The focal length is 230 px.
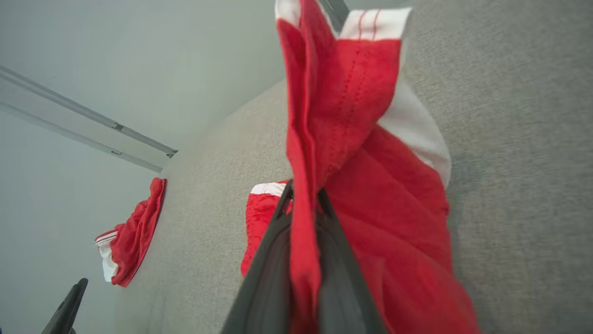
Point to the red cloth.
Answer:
(352, 93)

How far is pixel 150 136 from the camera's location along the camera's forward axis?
1009 millimetres

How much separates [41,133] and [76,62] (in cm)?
31.5

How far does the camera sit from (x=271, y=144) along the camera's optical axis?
0.30 metres

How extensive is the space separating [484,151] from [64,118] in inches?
47.43

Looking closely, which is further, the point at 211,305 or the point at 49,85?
the point at 49,85

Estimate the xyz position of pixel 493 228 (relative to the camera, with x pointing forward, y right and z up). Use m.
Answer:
(0.130, 0.115, -0.037)

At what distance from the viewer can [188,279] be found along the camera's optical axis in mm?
312

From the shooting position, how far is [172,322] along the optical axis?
1.008 feet

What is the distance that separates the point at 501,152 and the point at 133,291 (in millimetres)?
595

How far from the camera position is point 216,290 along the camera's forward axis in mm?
265

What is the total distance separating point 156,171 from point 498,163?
1.16m

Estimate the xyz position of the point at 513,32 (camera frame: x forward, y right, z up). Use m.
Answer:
(0.164, 0.164, 0.100)

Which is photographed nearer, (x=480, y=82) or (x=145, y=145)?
(x=480, y=82)

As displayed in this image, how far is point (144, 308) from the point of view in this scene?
378 millimetres

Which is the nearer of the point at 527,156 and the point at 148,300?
the point at 527,156

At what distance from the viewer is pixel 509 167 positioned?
0.445 ft

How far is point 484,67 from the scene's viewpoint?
169mm
